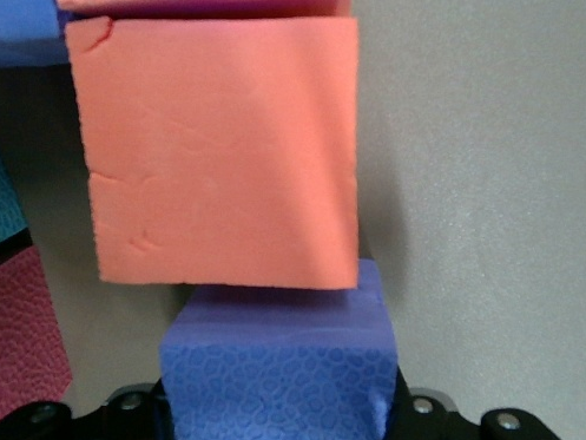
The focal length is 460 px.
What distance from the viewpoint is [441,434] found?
104mm

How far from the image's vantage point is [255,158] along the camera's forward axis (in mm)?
101

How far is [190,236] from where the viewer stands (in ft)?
0.355

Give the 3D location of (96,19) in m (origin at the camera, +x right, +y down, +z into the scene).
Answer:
(-0.041, -0.042, 0.096)

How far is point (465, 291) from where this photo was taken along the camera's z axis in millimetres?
164

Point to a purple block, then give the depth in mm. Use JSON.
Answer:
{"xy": [277, 381], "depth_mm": 115}

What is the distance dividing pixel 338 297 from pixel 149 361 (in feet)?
0.300

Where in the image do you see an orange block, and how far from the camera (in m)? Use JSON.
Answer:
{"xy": [222, 151], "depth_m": 0.102}

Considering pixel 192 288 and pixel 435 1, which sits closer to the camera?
pixel 435 1

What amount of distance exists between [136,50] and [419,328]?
5.22 inches

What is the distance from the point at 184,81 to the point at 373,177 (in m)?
0.077

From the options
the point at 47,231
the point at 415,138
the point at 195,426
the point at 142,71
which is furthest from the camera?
the point at 47,231

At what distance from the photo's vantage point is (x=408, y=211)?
0.157 m

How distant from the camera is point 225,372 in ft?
0.379

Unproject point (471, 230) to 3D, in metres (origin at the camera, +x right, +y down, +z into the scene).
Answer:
(0.062, 0.004, 0.157)

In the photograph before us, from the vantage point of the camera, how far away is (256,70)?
0.096 meters

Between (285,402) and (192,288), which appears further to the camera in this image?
(192,288)

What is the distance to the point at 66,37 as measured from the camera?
98 millimetres
